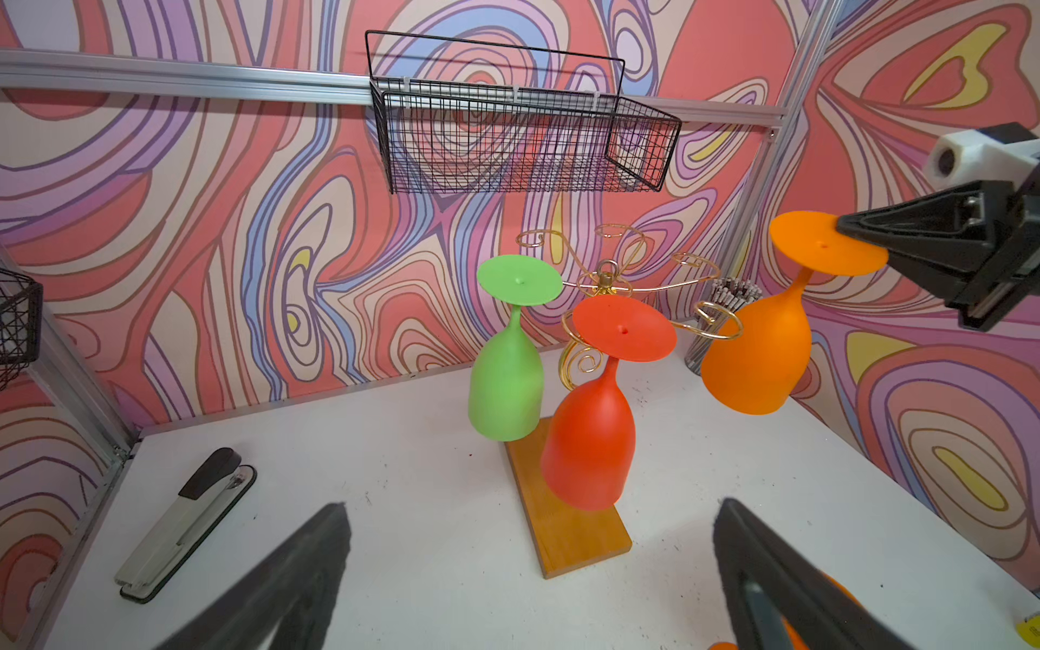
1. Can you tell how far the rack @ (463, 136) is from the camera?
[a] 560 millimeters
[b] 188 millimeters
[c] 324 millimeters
a
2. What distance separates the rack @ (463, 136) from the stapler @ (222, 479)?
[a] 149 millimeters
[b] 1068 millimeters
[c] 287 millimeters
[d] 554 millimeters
d
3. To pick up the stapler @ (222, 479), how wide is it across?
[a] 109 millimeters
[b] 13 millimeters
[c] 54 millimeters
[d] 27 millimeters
c
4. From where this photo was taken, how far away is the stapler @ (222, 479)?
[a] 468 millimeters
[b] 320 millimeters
a
